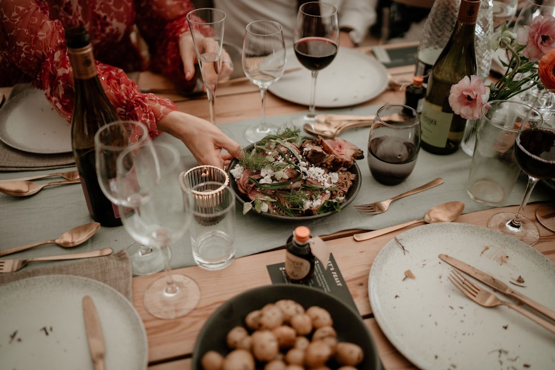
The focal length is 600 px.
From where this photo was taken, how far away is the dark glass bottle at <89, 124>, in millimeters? 863 millimetres
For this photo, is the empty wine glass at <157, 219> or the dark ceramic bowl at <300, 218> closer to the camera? the empty wine glass
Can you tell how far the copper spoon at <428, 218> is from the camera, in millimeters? 932 millimetres
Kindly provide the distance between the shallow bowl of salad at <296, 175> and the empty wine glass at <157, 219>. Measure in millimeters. 250 millimetres
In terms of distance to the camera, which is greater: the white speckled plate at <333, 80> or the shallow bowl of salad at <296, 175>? the white speckled plate
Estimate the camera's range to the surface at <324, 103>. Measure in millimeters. 1189 millimetres
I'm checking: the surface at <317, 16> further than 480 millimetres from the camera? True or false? true
